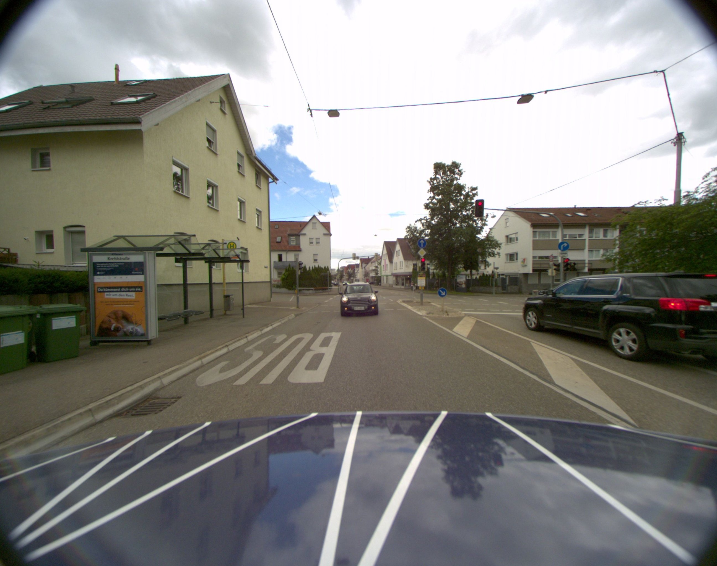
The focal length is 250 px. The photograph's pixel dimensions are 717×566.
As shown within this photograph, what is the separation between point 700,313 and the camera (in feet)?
13.1

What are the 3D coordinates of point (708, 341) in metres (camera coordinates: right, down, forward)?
(5.45, 0.87, 3.94)

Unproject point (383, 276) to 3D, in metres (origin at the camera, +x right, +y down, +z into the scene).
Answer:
(7.09, -2.70, 74.43)

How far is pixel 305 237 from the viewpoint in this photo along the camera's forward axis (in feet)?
140

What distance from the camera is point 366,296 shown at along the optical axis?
1259cm

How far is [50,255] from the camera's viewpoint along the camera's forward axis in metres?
9.57

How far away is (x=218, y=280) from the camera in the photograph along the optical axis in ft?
43.5

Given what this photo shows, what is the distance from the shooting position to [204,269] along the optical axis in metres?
12.1

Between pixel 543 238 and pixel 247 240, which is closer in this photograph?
pixel 247 240

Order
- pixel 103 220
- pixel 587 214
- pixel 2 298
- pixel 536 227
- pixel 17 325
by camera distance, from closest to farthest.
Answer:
pixel 17 325 → pixel 2 298 → pixel 103 220 → pixel 536 227 → pixel 587 214

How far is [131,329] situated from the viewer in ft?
18.6

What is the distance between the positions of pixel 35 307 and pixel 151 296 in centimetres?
287

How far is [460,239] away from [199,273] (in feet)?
87.6

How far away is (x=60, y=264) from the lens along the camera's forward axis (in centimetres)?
934

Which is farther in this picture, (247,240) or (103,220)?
(247,240)

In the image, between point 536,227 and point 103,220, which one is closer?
point 103,220

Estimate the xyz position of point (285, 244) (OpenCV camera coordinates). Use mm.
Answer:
(-12602, -6890, 42654)

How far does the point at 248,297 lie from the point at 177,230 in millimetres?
6412

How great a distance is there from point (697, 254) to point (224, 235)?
2225 cm

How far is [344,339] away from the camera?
7.52 metres

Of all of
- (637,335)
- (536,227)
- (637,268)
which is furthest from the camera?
(536,227)

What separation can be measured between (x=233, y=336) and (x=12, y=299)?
4.56m

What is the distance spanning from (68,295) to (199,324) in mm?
3683
